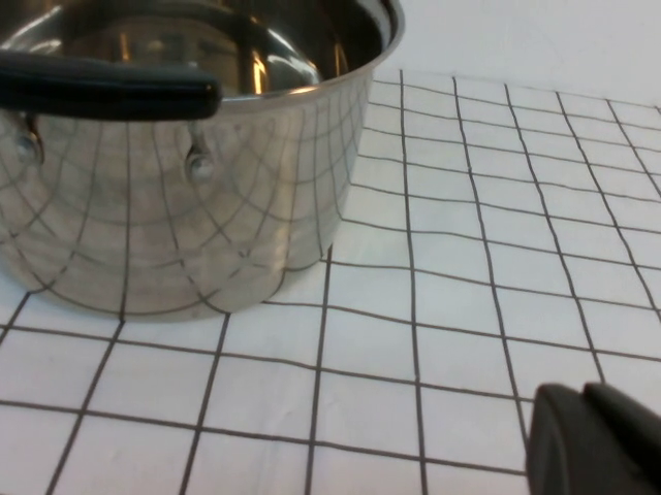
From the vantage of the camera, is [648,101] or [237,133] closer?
[237,133]

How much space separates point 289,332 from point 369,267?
0.227 ft

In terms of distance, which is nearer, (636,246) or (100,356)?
(100,356)

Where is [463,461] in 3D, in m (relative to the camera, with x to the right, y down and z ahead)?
(0.058, 0.086, 0.271)

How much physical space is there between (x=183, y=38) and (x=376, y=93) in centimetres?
16.5

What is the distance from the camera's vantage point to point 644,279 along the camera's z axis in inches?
14.94

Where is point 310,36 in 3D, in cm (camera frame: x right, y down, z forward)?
(-1.1, -13.9, 38.9)

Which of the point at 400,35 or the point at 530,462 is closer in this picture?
the point at 530,462

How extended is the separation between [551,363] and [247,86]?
0.852ft

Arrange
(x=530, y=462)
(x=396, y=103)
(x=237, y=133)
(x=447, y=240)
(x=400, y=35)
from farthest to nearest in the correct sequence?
(x=396, y=103), (x=447, y=240), (x=400, y=35), (x=237, y=133), (x=530, y=462)

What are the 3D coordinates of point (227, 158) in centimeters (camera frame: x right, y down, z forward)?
(-3.8, -3.9, 23.7)

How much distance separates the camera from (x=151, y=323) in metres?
0.300

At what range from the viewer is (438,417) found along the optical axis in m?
0.286

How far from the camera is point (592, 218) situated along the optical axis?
42.2 centimetres

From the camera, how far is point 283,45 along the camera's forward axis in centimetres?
40.6

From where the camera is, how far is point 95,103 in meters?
0.162

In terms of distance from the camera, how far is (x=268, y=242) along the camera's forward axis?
0.290m

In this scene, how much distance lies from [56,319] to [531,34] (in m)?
0.438

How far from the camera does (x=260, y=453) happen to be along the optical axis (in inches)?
10.21

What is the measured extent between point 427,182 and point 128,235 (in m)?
0.231

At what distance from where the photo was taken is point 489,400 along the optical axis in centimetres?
29.6

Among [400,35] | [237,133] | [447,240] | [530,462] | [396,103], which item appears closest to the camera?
[530,462]

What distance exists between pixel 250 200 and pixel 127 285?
6.9 centimetres
